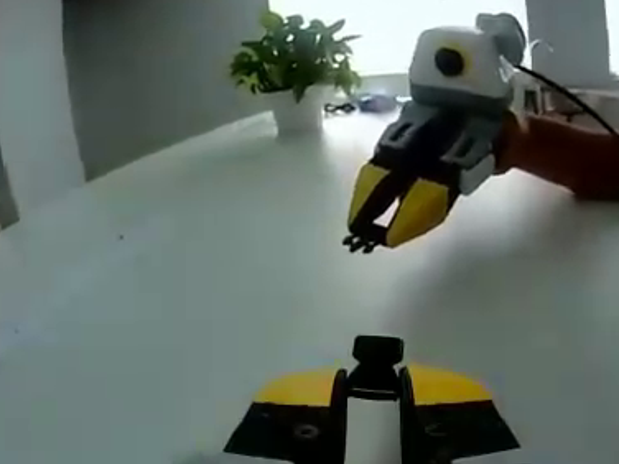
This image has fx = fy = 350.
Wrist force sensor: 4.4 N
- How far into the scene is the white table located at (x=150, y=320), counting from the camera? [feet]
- approximately 0.8ft
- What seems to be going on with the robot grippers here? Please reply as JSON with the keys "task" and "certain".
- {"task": "two yellow-and-black grippers working over a white table, possibly handling small black parts", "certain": false}
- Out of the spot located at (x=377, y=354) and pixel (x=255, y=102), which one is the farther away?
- pixel (x=255, y=102)
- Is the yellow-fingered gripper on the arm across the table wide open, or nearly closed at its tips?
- Nearly closed at the tips
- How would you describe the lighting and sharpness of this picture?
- The picture is rather soft and blurry, with bright window light at the back and a dimmer foreground.
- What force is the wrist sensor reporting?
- 4.4 N
